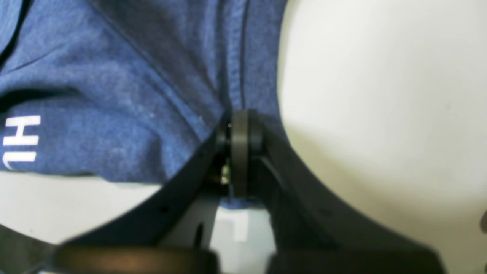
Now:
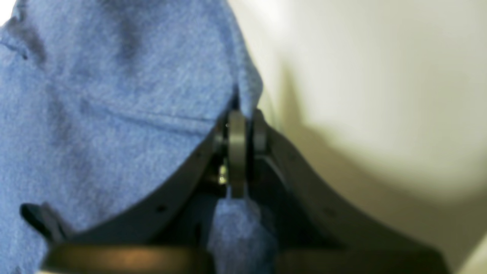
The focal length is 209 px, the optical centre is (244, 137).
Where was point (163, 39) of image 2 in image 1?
out of view
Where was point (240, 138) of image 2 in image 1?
moved
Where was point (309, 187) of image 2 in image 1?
on the gripper
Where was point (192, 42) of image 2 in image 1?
out of view
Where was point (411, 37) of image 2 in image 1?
out of view
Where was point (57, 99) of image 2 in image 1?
out of view
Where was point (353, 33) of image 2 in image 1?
out of view
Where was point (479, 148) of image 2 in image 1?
out of view
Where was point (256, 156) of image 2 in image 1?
on the gripper
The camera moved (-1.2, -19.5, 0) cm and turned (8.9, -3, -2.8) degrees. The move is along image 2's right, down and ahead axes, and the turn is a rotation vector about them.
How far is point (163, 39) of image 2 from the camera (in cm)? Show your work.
Match in image 1: out of view, so can't triangulate
Estimated depth ≈ 14.0 cm
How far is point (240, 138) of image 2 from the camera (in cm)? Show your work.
Match in image 1: it moved, so can't triangulate
Estimated depth ≈ 8.9 cm
